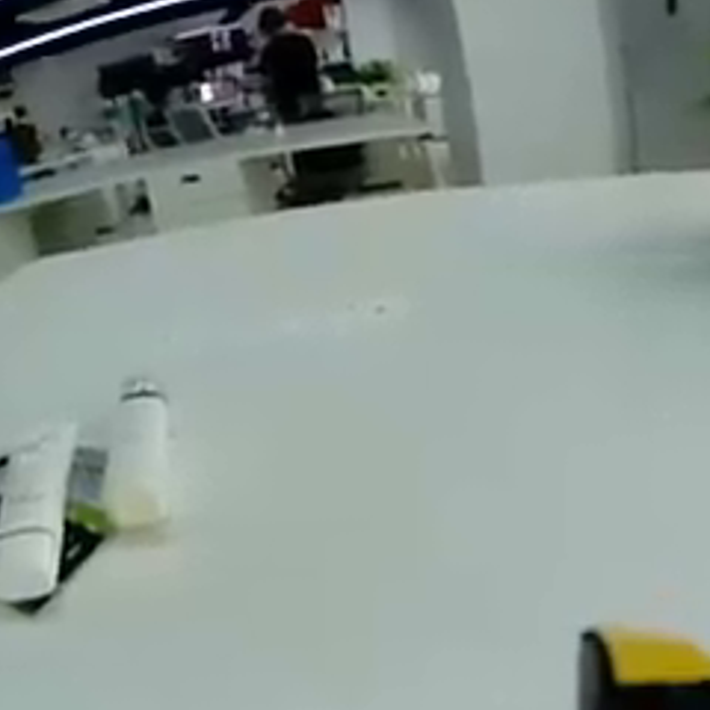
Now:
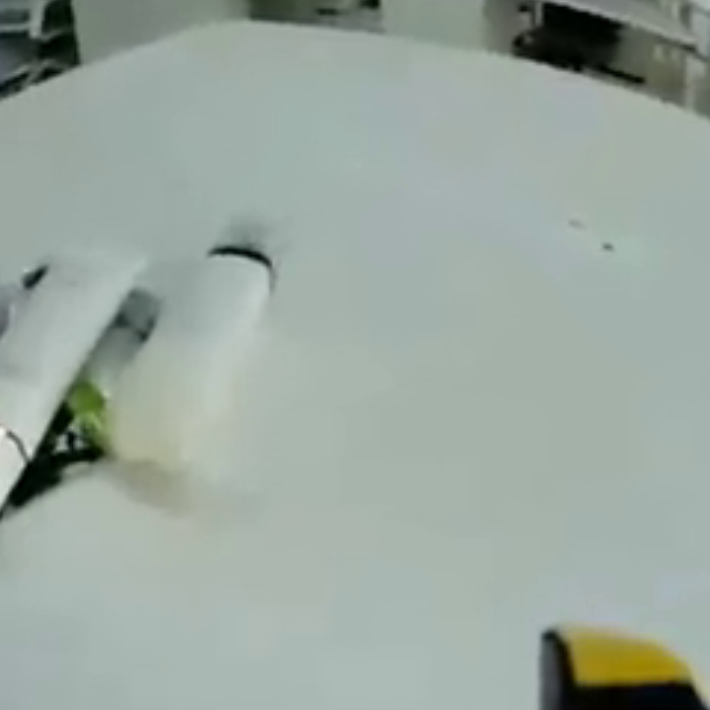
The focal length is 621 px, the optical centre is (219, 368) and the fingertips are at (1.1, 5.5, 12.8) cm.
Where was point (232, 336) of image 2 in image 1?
[161, 440]
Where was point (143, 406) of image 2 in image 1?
[125, 488]
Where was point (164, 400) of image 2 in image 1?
[137, 479]
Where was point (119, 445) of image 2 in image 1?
[119, 519]
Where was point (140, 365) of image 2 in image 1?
[110, 474]
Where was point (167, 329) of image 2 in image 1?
[117, 450]
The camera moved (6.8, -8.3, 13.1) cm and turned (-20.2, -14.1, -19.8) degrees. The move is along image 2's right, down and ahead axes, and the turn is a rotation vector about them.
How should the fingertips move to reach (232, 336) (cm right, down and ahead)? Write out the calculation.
In image 1: (161, 440)
Lens distortion: small
Corrected for the turn = (161, 440) rotated by (20.2, 14.1, 19.8) degrees = (331, 223)
Shift in y = 223 - 336 = -113 px
Pixels from centre = 223 - 368 = -145 px
Depth = (focal length * move down - pixels from centre * move ahead) / shift = (621 * (-8.3) - (-145) * 13.1) / (-113) = (-5154.3 - (-1899.5)) / (-113) = -3254.8 / (-113) = 28.8 cm
Right of the camera = (x - centre x) * depth / focal length = (232 - 219) * 28.8 / 621 = 0.6 cm
Down from the camera = (y - centre y) * depth / focal length = (336 - 368) * 28.8 / 621 = -1.5 cm
From the fingertips = (right, down, depth) - fingertips = (0.6, -1.5, 28.8) - (1.1, 5.5, 12.8) = (-0.5, -7.0, 16.0) cm
Would the fingertips close on that exact spot? no
